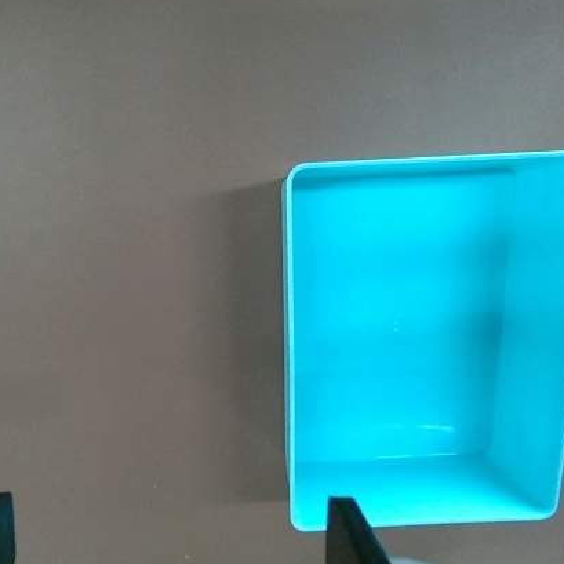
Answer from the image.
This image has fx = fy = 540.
From the fingertips, the distance to the turquoise bin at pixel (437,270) comes to 439 millimetres.
